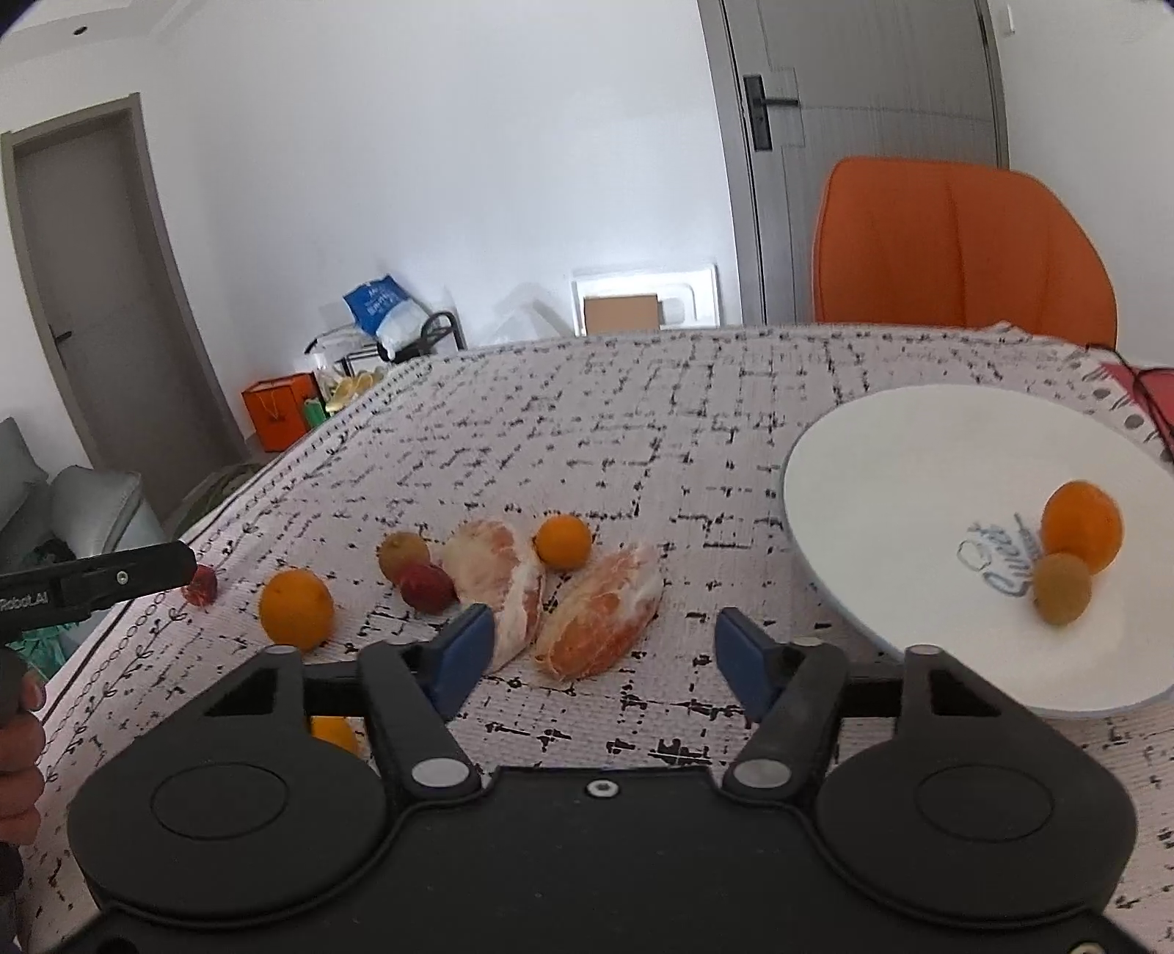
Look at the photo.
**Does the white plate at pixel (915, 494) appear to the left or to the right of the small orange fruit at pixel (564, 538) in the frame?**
right

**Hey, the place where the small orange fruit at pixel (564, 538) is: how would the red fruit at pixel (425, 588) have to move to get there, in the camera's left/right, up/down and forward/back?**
right 61 millimetres / up 22 millimetres / forward 12 millimetres

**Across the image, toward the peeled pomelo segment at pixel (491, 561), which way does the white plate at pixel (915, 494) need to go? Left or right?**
left

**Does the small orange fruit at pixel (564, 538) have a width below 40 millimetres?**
yes

